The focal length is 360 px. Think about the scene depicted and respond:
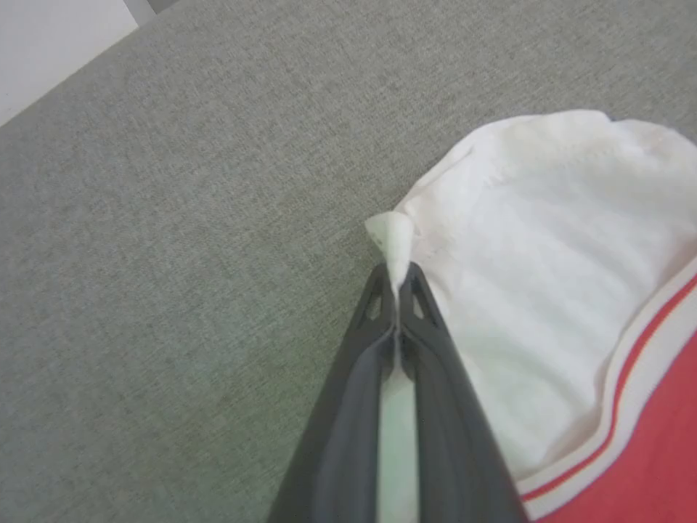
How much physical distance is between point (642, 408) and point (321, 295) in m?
0.11

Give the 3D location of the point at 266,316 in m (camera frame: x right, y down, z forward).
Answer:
(-0.027, 0.018, 0.122)

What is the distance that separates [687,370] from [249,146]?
168 millimetres

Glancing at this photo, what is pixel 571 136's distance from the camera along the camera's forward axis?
107mm

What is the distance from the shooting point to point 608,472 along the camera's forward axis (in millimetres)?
104

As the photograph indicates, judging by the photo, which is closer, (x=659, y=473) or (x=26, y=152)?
(x=659, y=473)

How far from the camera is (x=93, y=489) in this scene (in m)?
0.13

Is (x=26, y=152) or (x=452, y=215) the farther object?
(x=26, y=152)

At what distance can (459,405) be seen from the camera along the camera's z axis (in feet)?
0.20

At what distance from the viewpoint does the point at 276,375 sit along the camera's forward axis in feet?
0.40

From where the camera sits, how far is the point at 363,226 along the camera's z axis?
121mm

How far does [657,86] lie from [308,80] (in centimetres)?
12.8

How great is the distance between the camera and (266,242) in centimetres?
12.5

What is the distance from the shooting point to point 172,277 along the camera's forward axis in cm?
12.8

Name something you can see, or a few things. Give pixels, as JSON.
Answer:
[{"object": "white panel", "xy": [29, 51]}]

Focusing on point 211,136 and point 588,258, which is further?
point 211,136

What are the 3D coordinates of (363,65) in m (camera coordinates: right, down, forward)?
(0.005, -0.073, 0.128)

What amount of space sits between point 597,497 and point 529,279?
0.238ft
